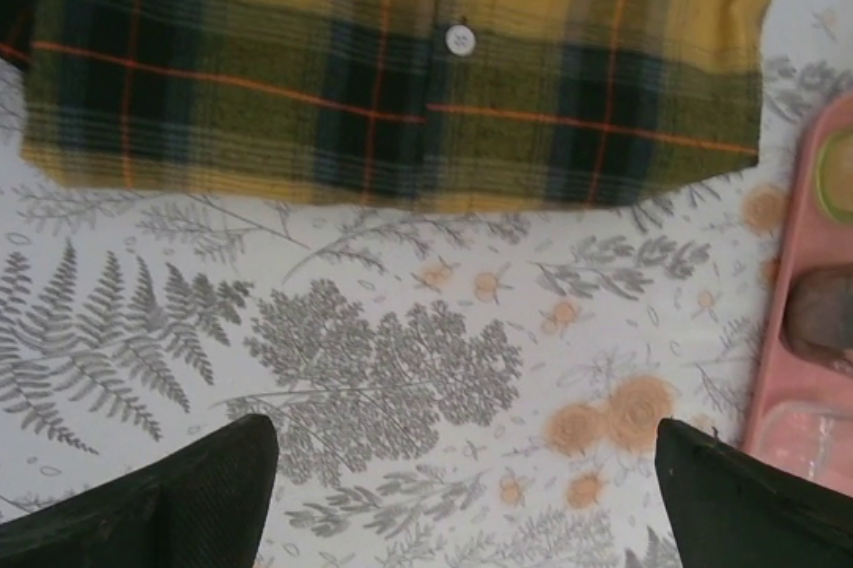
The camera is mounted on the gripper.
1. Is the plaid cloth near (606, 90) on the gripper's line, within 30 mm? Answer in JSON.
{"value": false}
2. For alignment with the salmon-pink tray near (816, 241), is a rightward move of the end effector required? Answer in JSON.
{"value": true}
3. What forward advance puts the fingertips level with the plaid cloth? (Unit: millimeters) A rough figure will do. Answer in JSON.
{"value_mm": 199}
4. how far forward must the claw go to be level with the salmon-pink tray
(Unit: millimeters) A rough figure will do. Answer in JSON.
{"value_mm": 209}
